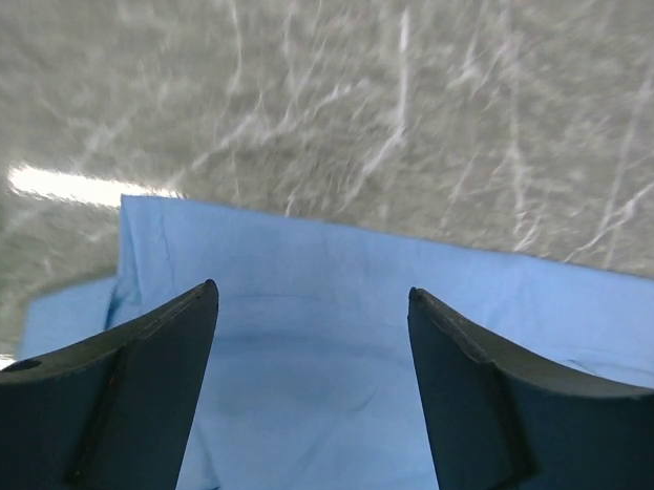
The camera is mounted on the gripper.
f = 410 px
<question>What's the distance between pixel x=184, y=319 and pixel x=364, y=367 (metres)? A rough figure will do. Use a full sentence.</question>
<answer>The Euclidean distance from pixel x=184, y=319 to pixel x=364, y=367 measures 0.21 m.</answer>
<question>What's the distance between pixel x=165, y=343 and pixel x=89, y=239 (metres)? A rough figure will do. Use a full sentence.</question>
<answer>The Euclidean distance from pixel x=165, y=343 to pixel x=89, y=239 measures 0.17 m.</answer>
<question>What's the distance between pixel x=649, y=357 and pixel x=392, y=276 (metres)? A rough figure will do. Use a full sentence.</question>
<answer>The Euclidean distance from pixel x=649, y=357 to pixel x=392, y=276 measures 0.31 m.</answer>
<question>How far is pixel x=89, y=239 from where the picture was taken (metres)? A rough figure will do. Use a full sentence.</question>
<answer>The depth of pixel x=89, y=239 is 0.24 m.</answer>
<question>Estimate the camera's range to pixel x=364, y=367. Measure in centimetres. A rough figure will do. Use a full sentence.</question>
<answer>From where the picture was taken, pixel x=364, y=367 is about 30 cm away.</answer>
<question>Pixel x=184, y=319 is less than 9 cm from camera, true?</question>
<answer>nope</answer>
